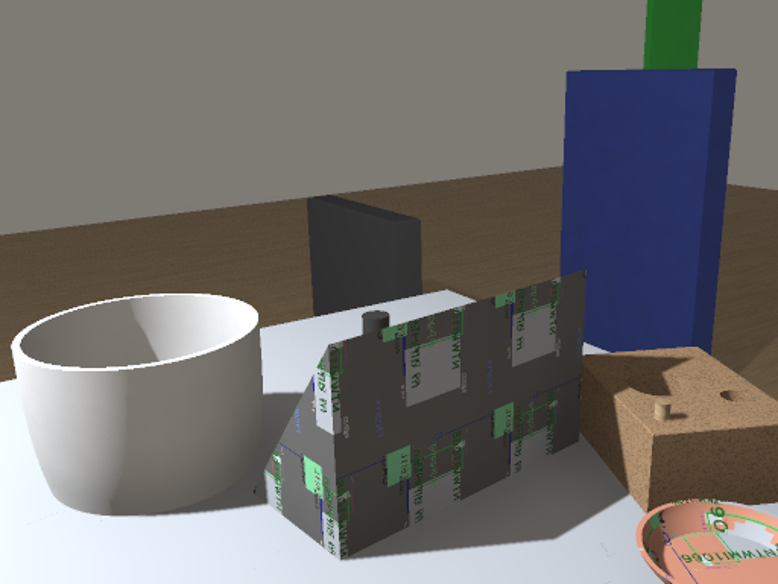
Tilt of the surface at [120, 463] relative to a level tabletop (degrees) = 85
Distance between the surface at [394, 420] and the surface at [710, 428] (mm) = 137
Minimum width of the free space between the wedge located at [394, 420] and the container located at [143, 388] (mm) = 13
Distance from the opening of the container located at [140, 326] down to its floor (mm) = 69
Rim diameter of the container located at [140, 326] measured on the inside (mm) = 108
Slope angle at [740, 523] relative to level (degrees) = 51
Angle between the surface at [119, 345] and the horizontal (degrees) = 88
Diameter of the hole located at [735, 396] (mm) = 14
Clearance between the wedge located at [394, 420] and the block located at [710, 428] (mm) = 4
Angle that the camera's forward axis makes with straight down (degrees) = 74
